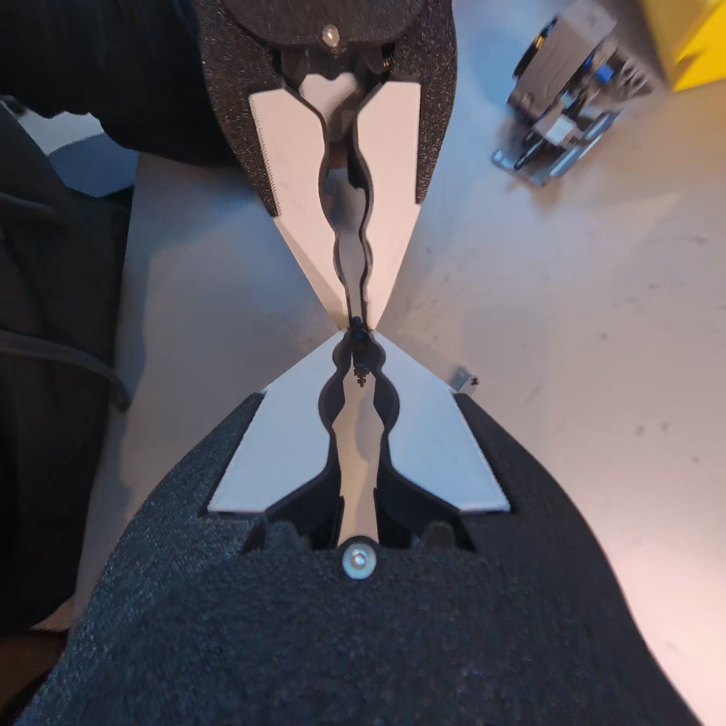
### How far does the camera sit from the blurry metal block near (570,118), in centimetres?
About 19.2 centimetres.

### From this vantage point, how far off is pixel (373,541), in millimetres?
About 168 millimetres.

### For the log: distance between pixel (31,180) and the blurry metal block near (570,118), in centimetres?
About 33.5 centimetres.

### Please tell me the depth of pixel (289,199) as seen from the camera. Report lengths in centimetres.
About 12.4 centimetres.

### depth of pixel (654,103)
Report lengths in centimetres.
About 19.2 centimetres.

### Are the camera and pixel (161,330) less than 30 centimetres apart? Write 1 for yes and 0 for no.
1

